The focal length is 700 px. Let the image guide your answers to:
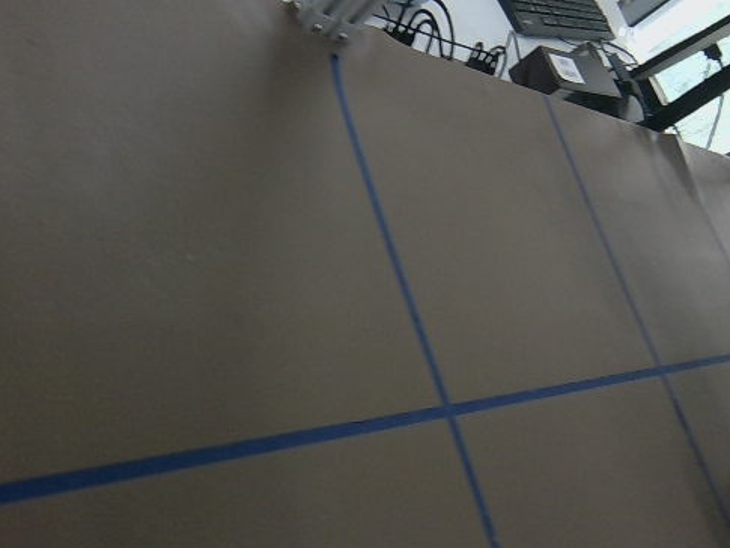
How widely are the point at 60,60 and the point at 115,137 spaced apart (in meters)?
0.06

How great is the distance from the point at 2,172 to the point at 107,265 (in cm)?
8.1

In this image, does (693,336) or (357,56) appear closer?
(357,56)

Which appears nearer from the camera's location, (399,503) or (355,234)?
(399,503)

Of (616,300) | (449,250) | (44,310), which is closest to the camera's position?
(44,310)

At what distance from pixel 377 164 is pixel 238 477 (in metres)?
0.33

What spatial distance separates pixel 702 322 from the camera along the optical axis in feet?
3.19

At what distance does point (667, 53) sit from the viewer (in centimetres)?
118.6

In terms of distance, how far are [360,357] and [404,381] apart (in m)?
0.04

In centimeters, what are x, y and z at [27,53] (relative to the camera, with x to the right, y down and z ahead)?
(-22.2, -14.5, 46.3)

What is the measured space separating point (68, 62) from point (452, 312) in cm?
36.6

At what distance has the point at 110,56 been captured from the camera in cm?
50.5

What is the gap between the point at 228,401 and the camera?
1.474ft

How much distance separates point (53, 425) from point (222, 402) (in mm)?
103

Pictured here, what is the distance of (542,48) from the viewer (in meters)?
1.15

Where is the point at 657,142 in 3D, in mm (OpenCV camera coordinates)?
(482, -217, 1150)

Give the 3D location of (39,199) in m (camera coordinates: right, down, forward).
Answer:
(-0.197, -0.045, 0.426)

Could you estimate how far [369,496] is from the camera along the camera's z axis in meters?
0.49

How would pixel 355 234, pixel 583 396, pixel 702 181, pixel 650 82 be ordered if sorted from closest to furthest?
pixel 355 234 < pixel 583 396 < pixel 702 181 < pixel 650 82

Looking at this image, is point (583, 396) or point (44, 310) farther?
point (583, 396)

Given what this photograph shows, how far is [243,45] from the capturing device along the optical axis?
0.60 metres

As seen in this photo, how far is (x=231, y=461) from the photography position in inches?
17.05

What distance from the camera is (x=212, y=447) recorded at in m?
0.43
